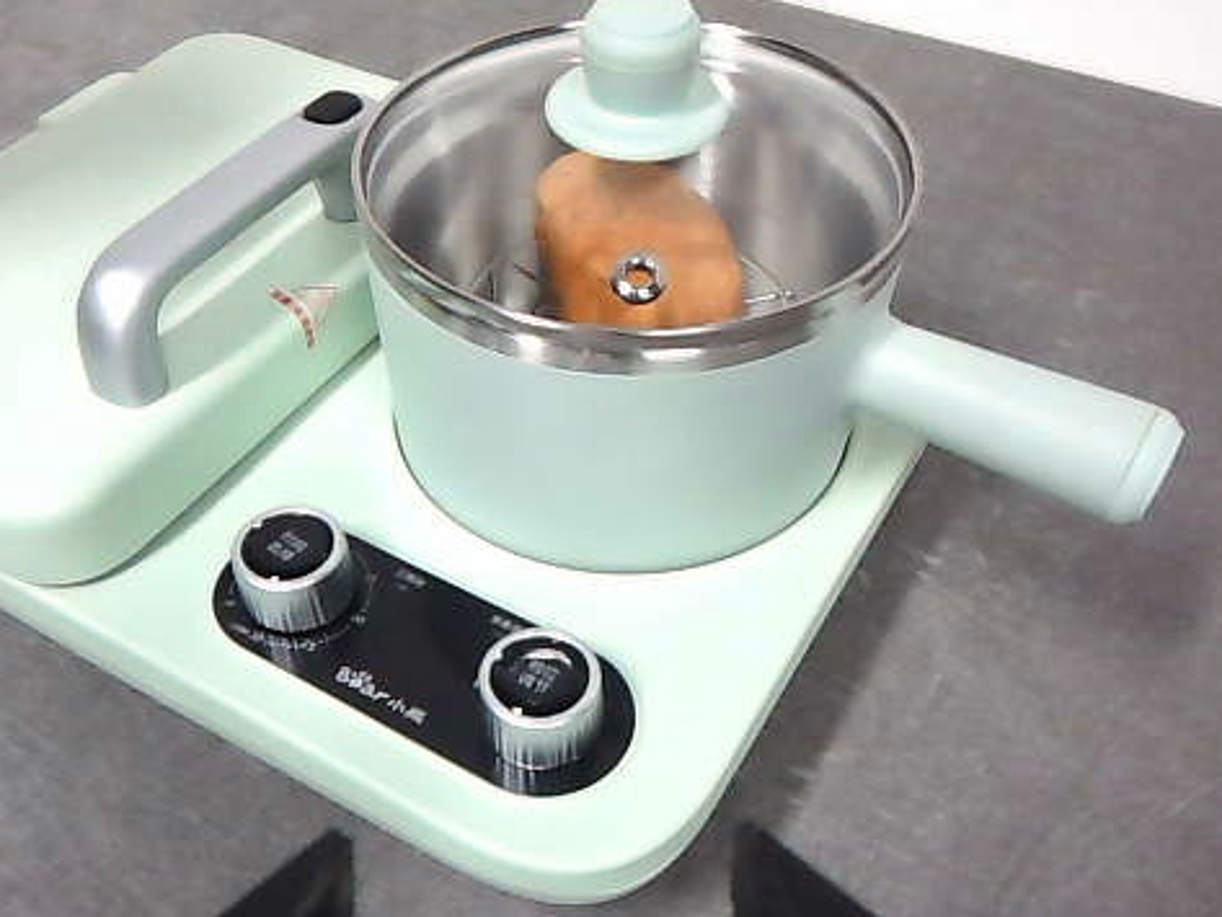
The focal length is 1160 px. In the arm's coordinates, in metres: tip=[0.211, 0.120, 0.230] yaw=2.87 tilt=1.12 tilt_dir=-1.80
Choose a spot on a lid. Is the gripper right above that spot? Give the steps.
Lid: pixel (644, 89)
Going straight down, the gripper lands: below the picture
Error right in the picture: about 0.024 m
Error up in the picture: about 0.235 m
Picture right, in the arm's axes = (cos(yaw), sin(yaw)) = (cos(2.87), sin(2.87)) = (-0.963, 0.268)
Picture up, in the arm's axes = (-sin(yaw), cos(yaw)) = (-0.268, -0.963)
Move = error right * picture right + error up * picture up = 0.024 * (-0.963, 0.268) + 0.235 * (-0.268, -0.963) = (-0.086, -0.220) m
Target = tip + move = (0.211, 0.120) + (-0.086, -0.220) = (0.125, -0.100) m
Length of the move = sqrt((-0.086)^2 + (-0.220)^2) = 0.236 m
Lined up (within 0.02 m)? 0.236 >= 0.02, so no
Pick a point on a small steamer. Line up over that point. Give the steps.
Small steamer: pixel (634, 409)
Going straight down, the gripper lands: below the picture
Error right in the picture: about 0.018 m
Error up in the picture: about 0.176 m
Picture right, in the arm's axes = (cos(yaw), sin(yaw)) = (cos(2.87), sin(2.87)) = (-0.963, 0.268)
Picture up, in the arm's axes = (-sin(yaw), cos(yaw)) = (-0.268, -0.963)
Move = error right * picture right + error up * picture up = 0.018 * (-0.963, 0.268) + 0.176 * (-0.268, -0.963) = (-0.065, -0.165) m
Target = tip + move = (0.211, 0.120) + (-0.065, -0.165) = (0.146, -0.045) m
Length of the move = sqrt((-0.065)^2 + (-0.165)^2) = 0.177 m
Lined up before moving (within 0.02 m)? 0.177 >= 0.02, so no
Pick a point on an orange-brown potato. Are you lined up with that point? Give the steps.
Orange-brown potato: pixel (634, 246)
Going straight down, the gripper lands: below the picture
Error right in the picture: about 0.021 m
Error up in the picture: about 0.226 m
Picture right, in the arm's axes = (cos(yaw), sin(yaw)) = (cos(2.87), sin(2.87)) = (-0.963, 0.268)
Picture up, in the arm's axes = (-sin(yaw), cos(yaw)) = (-0.268, -0.963)
Move = error right * picture right + error up * picture up = 0.021 * (-0.963, 0.268) + 0.226 * (-0.268, -0.963) = (-0.081, -0.212) m
Target = tip + move = (0.211, 0.120) + (-0.081, -0.212) = (0.130, -0.092) m
Length of the move = sqrt((-0.081)^2 + (-0.212)^2) = 0.227 m
Lined up (within 0.02 m)? 0.227 >= 0.02, so no
